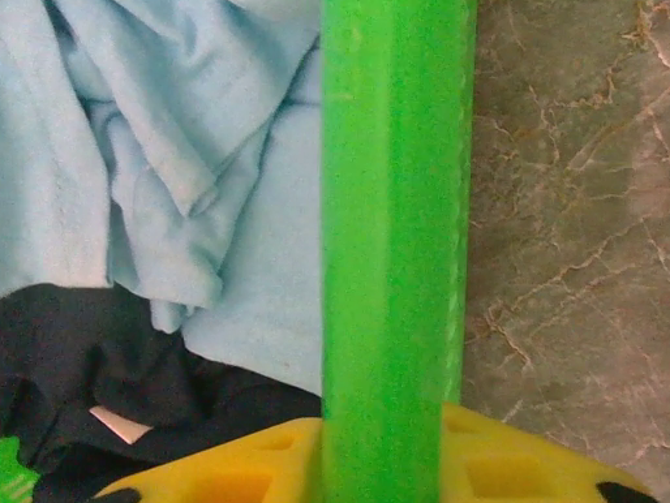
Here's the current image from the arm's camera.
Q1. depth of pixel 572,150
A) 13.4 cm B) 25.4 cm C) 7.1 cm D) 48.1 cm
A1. A

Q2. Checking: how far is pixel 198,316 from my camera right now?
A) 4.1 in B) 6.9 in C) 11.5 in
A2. B

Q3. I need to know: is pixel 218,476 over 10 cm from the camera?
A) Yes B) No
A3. B

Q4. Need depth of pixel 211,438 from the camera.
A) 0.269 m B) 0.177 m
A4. B

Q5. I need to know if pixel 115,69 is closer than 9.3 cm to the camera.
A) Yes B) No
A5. B

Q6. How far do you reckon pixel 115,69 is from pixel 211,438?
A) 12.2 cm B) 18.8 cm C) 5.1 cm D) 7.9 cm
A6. A

